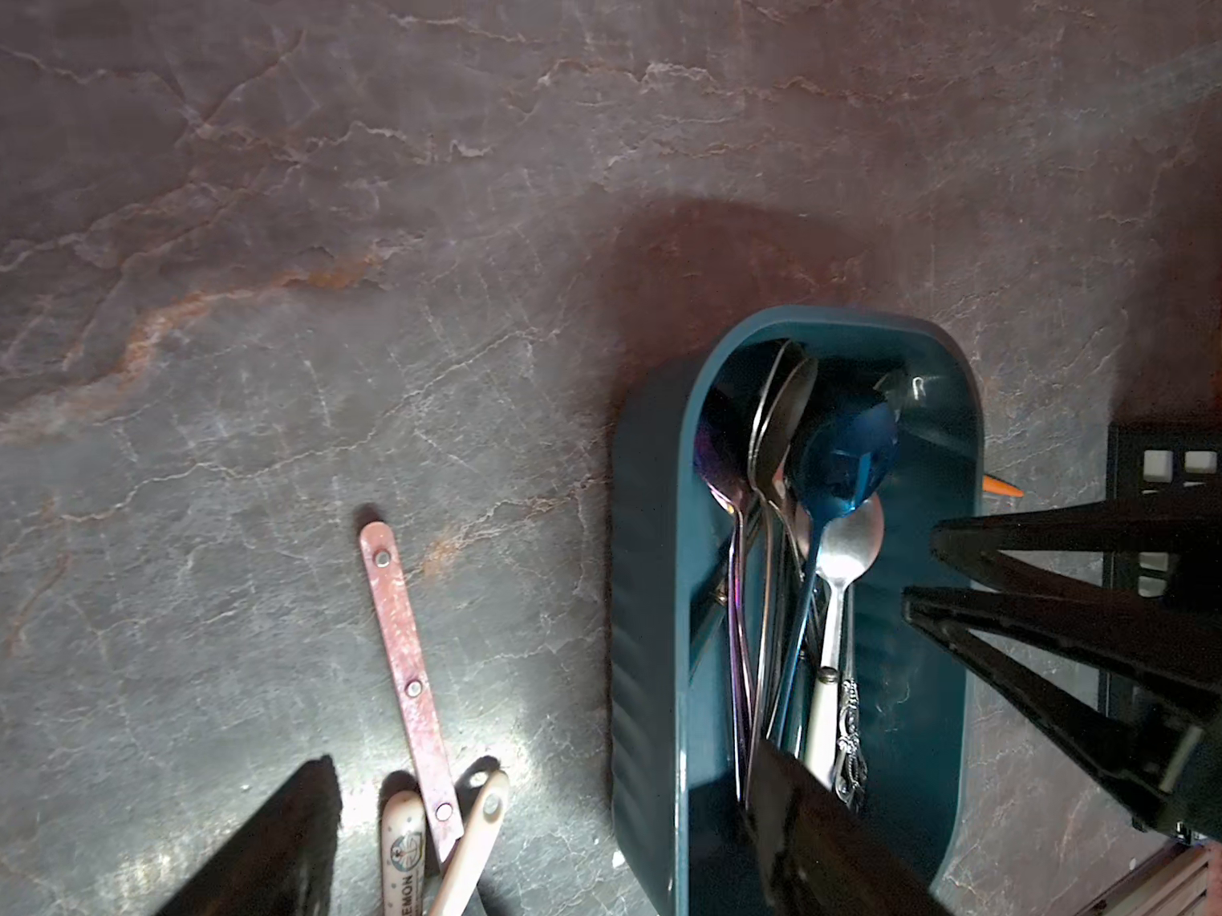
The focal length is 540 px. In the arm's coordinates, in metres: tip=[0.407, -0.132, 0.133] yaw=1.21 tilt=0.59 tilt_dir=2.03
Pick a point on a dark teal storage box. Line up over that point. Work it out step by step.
Dark teal storage box: pixel (674, 818)
Spot straight below the gripper: (415, 605)
Error right in the image: about 0.070 m
Error up in the image: about -0.058 m
Image right, in the arm's axes = (cos(yaw), sin(yaw)) = (cos(1.21), sin(1.21)) = (0.353, 0.936)
Image up, in the arm's axes = (-sin(yaw), cos(yaw)) = (-0.936, 0.353)
Move = error right * image right + error up * image up = 0.070 * (0.353, 0.936) + (-0.058) * (-0.936, 0.353) = (0.079, 0.045) m
Goal = tip + move = (0.407, -0.132) + (0.079, 0.045) = (0.486, -0.087) m
Length of the move = sqrt(0.079^2 + 0.045^2) = 0.091 m
Already lined up (within 0.02 m)? 0.091 >= 0.02, so no
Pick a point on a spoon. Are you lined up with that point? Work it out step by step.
Spoon: pixel (716, 461)
Spot straight below the gripper: (415, 605)
Error right in the image: about 0.127 m
Error up in the image: about 0.050 m
Image right, in the arm's axes = (cos(yaw), sin(yaw)) = (cos(1.21), sin(1.21)) = (0.353, 0.936)
Image up, in the arm's axes = (-sin(yaw), cos(yaw)) = (-0.936, 0.353)
Move = error right * image right + error up * image up = 0.127 * (0.353, 0.936) + 0.050 * (-0.936, 0.353) = (-0.002, 0.137) m
Goal = tip + move = (0.407, -0.132) + (-0.002, 0.137) = (0.405, 0.005) m
Length of the move = sqrt((-0.002)^2 + 0.137^2) = 0.137 m
Lined up (within 0.02 m)? 0.137 >= 0.02, so no
